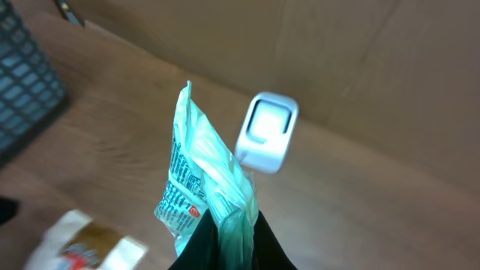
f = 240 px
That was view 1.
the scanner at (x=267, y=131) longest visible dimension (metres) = 0.150
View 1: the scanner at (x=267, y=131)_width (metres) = 0.091
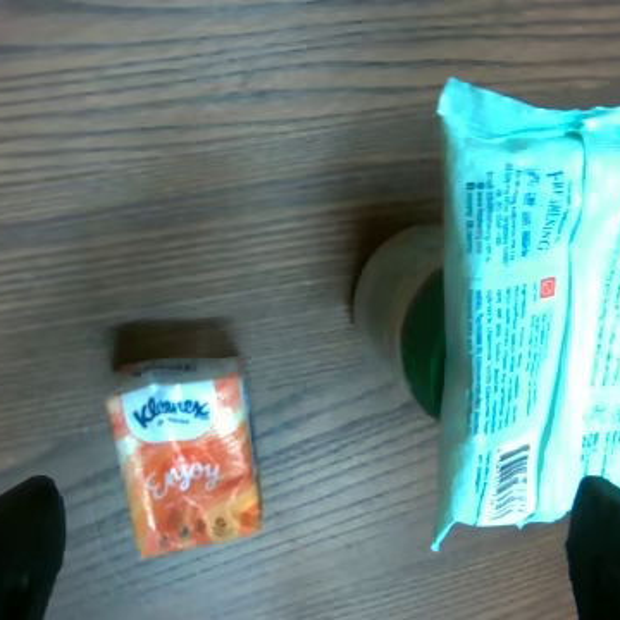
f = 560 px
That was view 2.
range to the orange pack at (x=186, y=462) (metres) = 0.220
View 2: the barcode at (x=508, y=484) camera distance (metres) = 0.148
